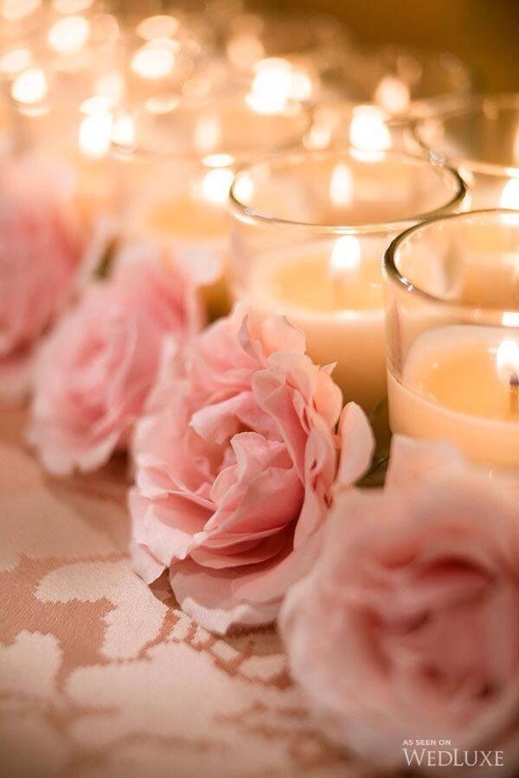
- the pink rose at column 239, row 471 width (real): 5 centimeters
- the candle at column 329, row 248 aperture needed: 6 centimeters
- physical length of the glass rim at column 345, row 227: 6 centimeters
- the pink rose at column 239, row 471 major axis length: 7 centimeters
